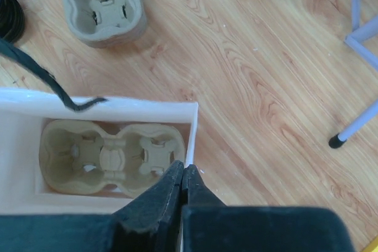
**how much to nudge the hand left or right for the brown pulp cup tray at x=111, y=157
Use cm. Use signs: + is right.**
-11.1

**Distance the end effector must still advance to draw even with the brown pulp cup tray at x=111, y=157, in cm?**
13.1

